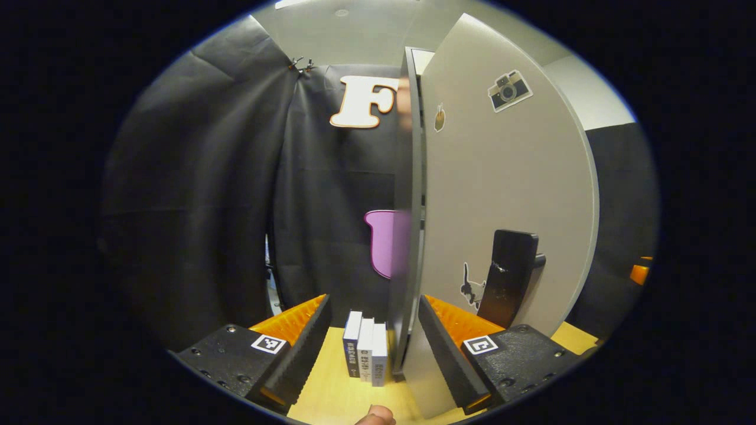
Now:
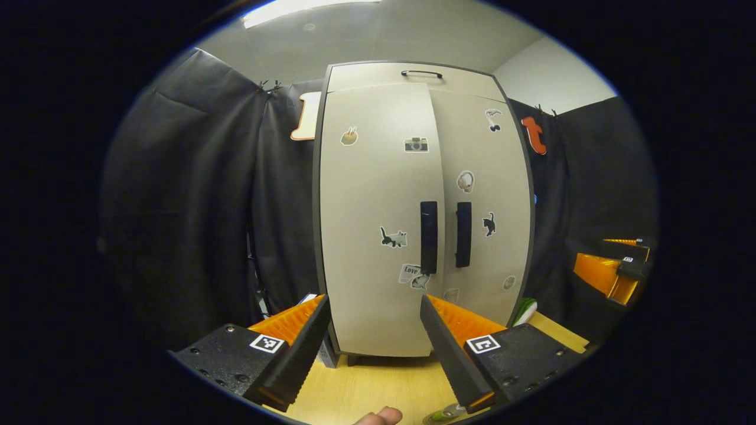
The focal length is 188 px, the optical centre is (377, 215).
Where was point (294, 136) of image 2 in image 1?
[334, 121]
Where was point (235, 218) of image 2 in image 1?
[253, 216]
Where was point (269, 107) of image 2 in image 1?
[300, 86]
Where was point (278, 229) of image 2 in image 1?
[305, 232]
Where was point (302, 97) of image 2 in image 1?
[343, 79]
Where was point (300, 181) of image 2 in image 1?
[338, 175]
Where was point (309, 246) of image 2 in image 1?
[343, 253]
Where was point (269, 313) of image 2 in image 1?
hidden
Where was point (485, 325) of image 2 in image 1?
on the gripper
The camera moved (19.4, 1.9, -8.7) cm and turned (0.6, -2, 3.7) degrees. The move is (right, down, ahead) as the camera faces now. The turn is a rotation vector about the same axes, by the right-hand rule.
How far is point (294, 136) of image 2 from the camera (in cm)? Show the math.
Same point in image 1: (334, 121)
Lens distortion: too large to triangulate
Estimated depth ≈ 68.1 cm
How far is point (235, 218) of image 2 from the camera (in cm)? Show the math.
Same point in image 1: (253, 216)
Lens distortion: too large to triangulate
Estimated depth ≈ 57.4 cm
